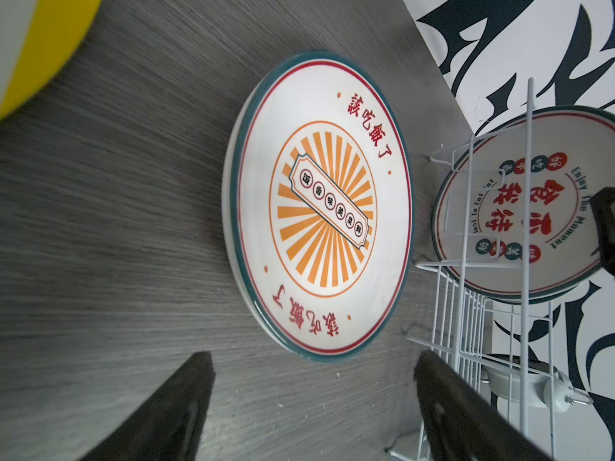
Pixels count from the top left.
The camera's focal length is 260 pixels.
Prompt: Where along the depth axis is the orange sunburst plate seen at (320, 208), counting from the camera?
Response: The orange sunburst plate seen at (320, 208) sits about 0.192 m away.

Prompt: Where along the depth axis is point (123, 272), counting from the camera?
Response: Point (123, 272) sits about 0.117 m away.

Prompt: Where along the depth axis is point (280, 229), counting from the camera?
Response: Point (280, 229) sits about 0.164 m away.

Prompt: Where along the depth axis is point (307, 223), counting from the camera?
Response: Point (307, 223) sits about 0.182 m away.

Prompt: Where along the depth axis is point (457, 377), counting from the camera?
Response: Point (457, 377) sits about 0.074 m away.

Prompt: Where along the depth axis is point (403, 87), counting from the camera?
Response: Point (403, 87) sits about 0.315 m away.

